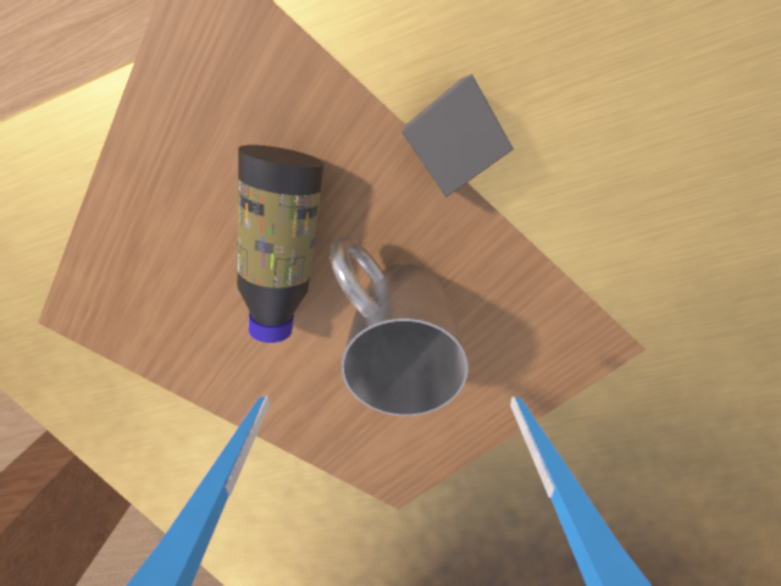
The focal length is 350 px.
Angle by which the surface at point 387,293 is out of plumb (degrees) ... 2°
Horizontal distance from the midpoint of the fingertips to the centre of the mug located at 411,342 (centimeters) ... 2 centimeters
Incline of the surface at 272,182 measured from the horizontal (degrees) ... 6°
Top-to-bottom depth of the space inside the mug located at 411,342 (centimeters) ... 8 centimeters
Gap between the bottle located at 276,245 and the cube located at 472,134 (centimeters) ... 5 centimeters
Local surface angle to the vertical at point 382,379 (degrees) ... 1°
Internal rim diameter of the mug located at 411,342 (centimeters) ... 7 centimeters
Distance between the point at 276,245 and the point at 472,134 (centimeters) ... 12 centimeters
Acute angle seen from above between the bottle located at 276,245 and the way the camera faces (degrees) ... 9°
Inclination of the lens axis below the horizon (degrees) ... 61°
